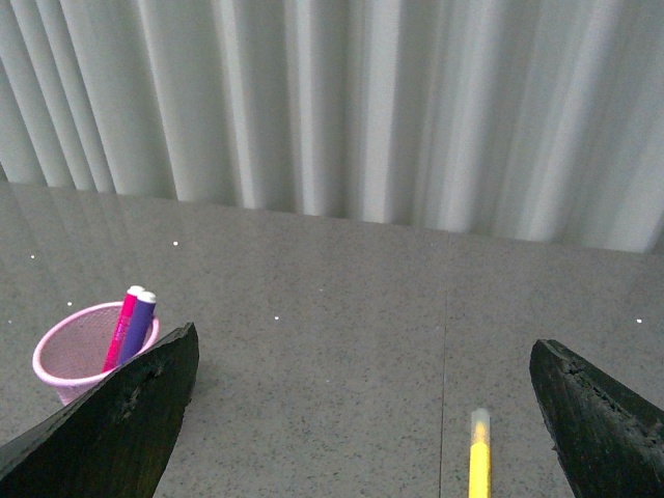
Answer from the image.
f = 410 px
Give the two-axis move, ignoring depth, that centers the gripper on the yellow marker at (480, 453). Report lengths in cm.
11.0 cm to the right and 23.2 cm down
how far is the pen at (130, 298) off the gripper centerline, left or right (cm)?
17.3 cm to the left
The yellow marker at (480, 453): still ahead of the fingertips after they advance 8 cm in the direction they face?
yep
